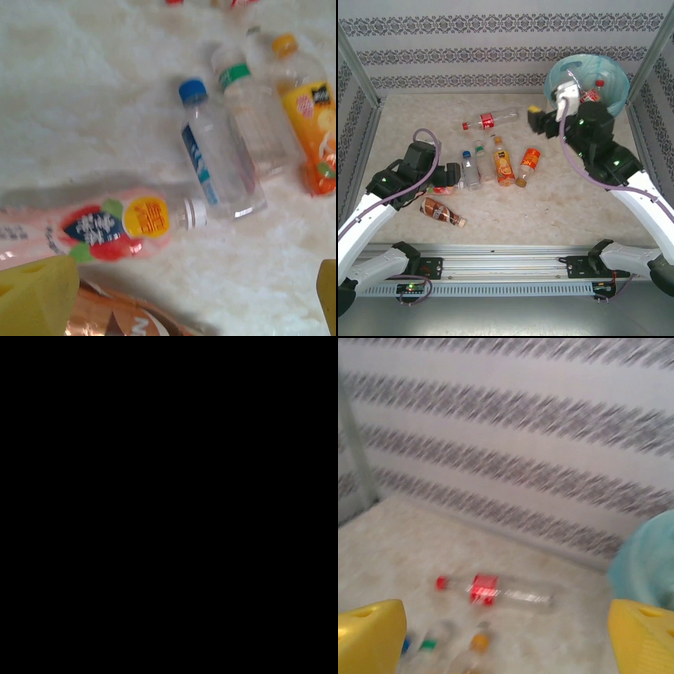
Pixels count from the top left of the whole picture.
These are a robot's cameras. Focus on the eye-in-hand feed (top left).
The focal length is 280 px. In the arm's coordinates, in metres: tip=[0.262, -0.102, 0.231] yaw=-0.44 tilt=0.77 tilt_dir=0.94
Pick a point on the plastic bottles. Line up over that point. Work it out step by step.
Plastic bottles: at (221, 164)
Going straight down, the gripper lands at: (161, 260)
Error right in the picture ≈ 0.056 m
Error up in the picture ≈ 0.095 m
Picture right, in the arm's axes = (cos(yaw), sin(yaw)) = (cos(-0.44), sin(-0.44)) = (0.905, -0.426)
Picture up, in the arm's axes = (-sin(yaw), cos(yaw)) = (0.426, 0.905)
Move = error right · picture right + error up · picture up = 0.056 · (0.905, -0.426) + 0.095 · (0.426, 0.905) = (0.091, 0.062) m
Target = tip + move = (0.262, -0.102) + (0.091, 0.062) = (0.353, -0.040) m
Length of the move = √(0.091² + 0.062²) = 0.110 m
Lined up before the move (within 0.02 m)? 0.110 ≥ 0.02, so no
